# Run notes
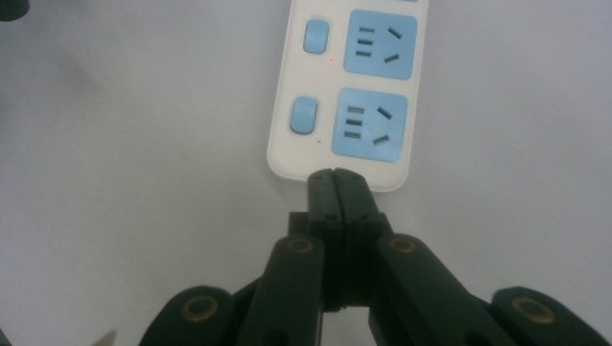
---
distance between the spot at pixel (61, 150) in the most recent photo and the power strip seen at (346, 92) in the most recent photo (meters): 0.174
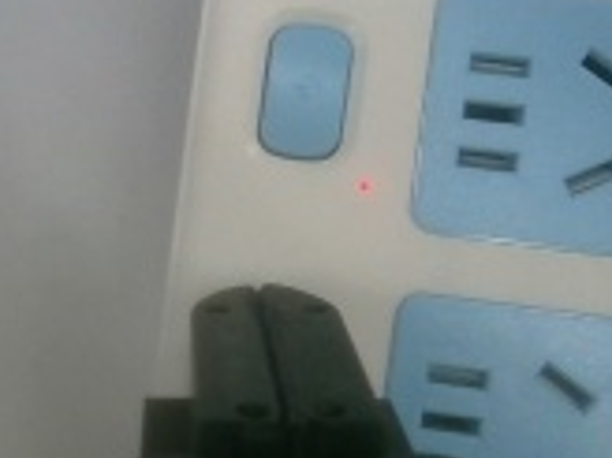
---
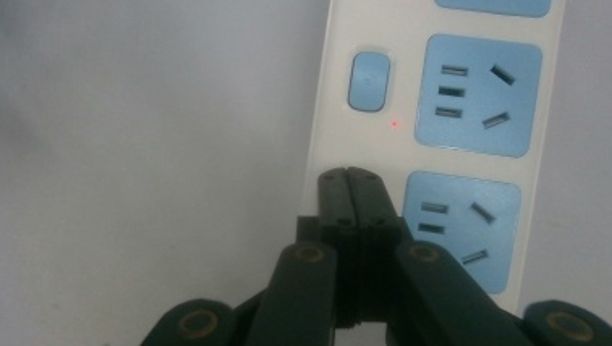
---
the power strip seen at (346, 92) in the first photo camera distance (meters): 0.158
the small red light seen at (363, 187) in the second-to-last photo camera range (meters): 0.115
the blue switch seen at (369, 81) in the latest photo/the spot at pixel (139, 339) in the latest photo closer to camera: blue switch seen at (369, 81) in the latest photo
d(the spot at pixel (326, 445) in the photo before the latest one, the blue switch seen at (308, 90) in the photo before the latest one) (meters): 0.056
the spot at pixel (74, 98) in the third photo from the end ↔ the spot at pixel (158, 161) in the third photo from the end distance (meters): 0.067
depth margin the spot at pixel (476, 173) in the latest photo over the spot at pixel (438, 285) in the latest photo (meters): 0.045
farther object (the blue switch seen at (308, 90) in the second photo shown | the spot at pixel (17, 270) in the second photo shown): spot at pixel (17, 270) in the second photo shown
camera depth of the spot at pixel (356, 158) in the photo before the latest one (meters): 0.115
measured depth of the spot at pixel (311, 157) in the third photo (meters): 0.112
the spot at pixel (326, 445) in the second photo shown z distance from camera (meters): 0.075
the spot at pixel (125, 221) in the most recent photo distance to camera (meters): 0.148
